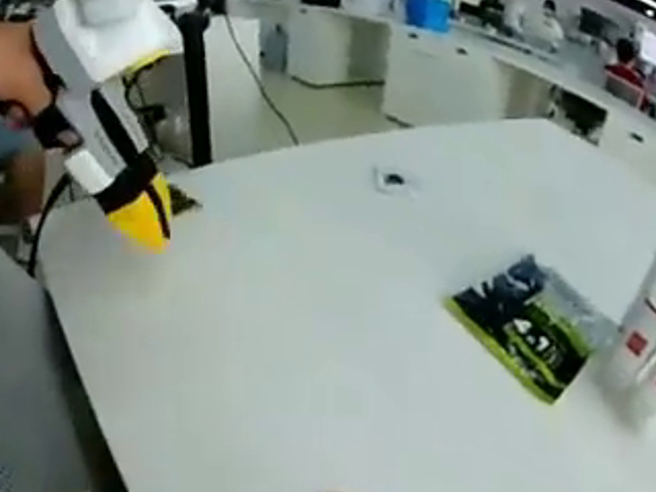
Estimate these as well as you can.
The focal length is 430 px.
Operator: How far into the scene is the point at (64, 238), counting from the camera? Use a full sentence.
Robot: The distance from the camera to the point at (64, 238) is 33.5 cm.
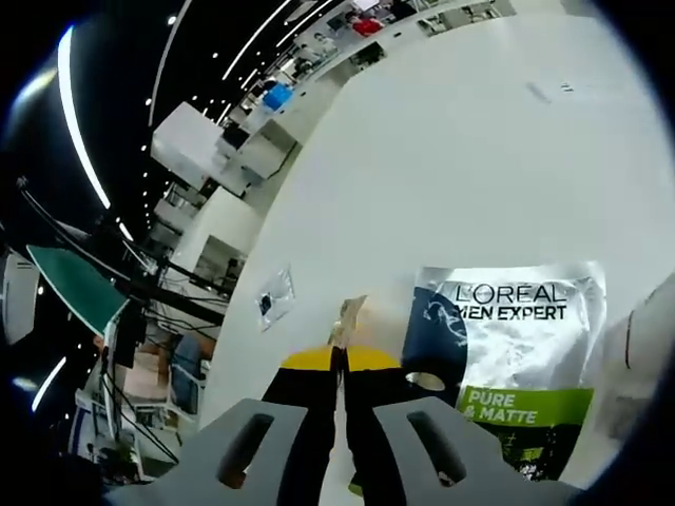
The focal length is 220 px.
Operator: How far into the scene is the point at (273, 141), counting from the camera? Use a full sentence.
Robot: The distance from the camera to the point at (273, 141) is 326.3 cm.
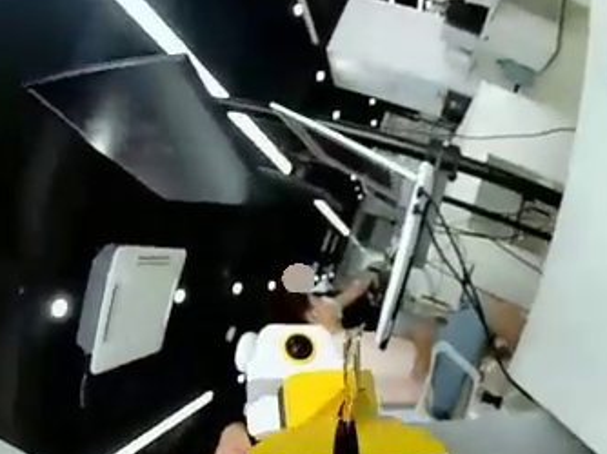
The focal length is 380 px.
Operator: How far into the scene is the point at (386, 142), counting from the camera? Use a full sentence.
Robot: The distance from the camera to the point at (386, 142) is 69.8 cm.
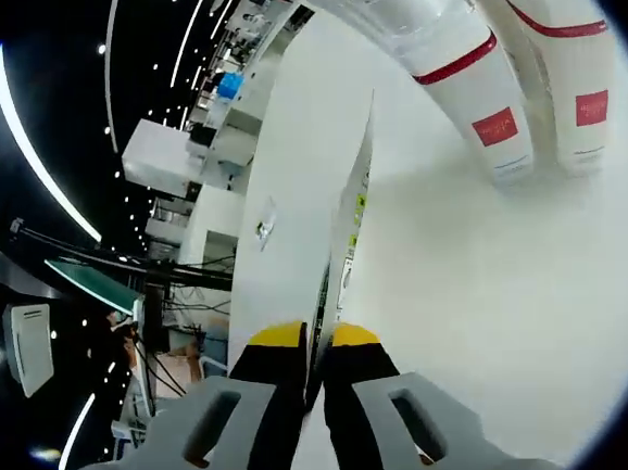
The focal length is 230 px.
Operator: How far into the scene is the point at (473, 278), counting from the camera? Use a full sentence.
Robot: The distance from the camera to the point at (473, 278) is 9.5 cm.
